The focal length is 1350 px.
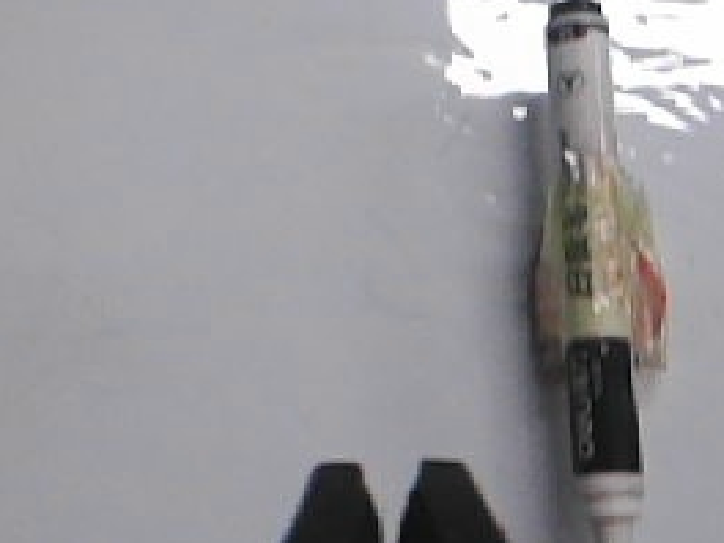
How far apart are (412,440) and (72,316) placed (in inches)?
3.29

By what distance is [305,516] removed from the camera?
3.95 inches

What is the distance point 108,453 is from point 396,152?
0.322 ft

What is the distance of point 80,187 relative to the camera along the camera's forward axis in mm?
326

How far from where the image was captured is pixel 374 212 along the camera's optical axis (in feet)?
1.067

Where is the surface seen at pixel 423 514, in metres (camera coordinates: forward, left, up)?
(0.104, -0.005, -0.018)

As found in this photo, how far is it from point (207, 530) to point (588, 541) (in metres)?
0.084

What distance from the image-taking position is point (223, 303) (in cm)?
31.7

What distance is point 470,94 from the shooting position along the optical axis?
335 mm

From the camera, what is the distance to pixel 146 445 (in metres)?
0.307

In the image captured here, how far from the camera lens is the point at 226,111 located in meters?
0.333

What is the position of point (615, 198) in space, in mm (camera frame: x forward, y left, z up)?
(299, -56, 16)

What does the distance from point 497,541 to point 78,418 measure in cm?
22.3

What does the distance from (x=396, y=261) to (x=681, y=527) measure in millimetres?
88

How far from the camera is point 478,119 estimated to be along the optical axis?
33.3cm

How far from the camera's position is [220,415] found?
309 mm

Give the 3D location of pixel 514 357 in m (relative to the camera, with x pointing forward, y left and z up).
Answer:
(0.314, -0.035, -0.020)

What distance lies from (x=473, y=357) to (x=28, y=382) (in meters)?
0.101
